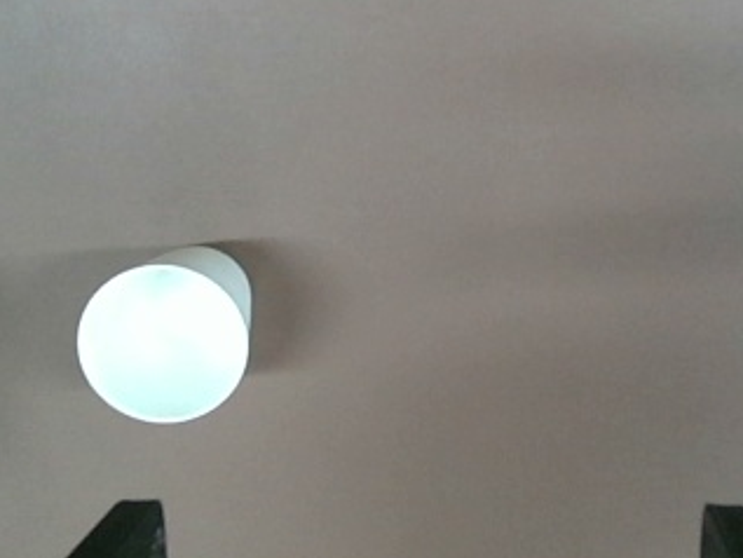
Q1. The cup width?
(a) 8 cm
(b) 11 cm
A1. (a)

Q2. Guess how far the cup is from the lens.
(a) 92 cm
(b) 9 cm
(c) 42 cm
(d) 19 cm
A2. (c)

